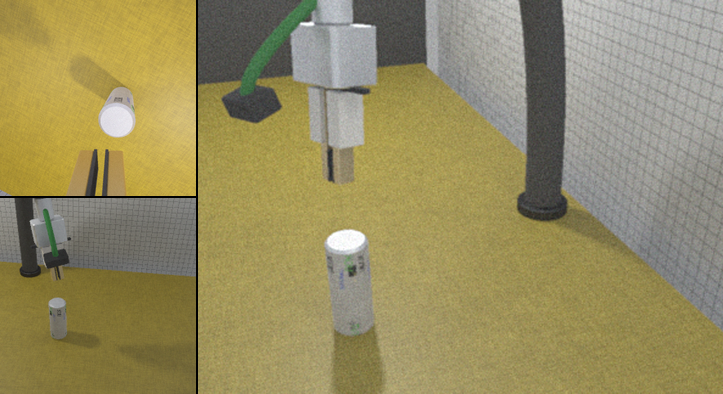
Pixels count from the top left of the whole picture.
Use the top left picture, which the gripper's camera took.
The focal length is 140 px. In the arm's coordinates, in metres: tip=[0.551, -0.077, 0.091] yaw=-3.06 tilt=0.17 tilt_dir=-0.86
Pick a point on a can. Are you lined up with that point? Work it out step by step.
Can: at (118, 113)
Going straight down, the gripper lands at: (113, 118)
Gap right in the picture ≈ 0.007 m
Gap up in the picture ≈ 0.006 m
Picture right, in the arm's axes = (cos(yaw), sin(yaw)) = (cos(-3.06), sin(-3.06)) = (-0.997, -0.082)
Picture up, in the arm's axes = (-sin(yaw), cos(yaw)) = (0.082, -0.997)
Move = gap right · picture right + gap up · picture up = 0.007 · (-0.997, -0.082) + 0.006 · (0.082, -0.997) = (-0.006, -0.007) m
Goal = tip + move = (0.551, -0.077) + (-0.006, -0.007) = (0.545, -0.084) m
Length of the move = √((-0.006)² + (-0.007)²) = 0.009 m
Lined up (within 0.02 m)? 0.009 < 0.02, so yes
